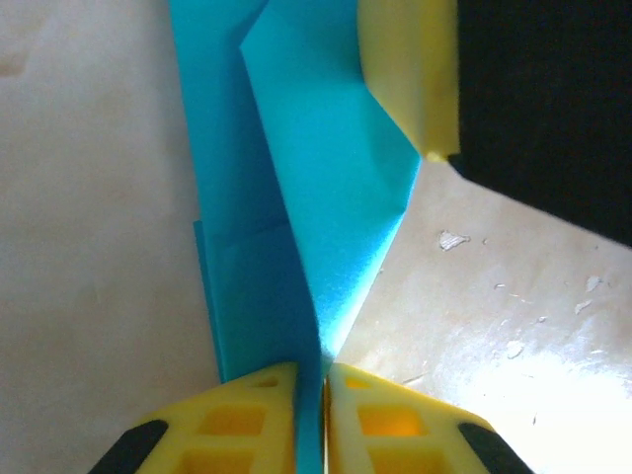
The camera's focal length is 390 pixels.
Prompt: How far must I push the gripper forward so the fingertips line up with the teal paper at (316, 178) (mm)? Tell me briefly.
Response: About 8 mm.

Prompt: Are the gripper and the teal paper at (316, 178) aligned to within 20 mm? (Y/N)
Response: N

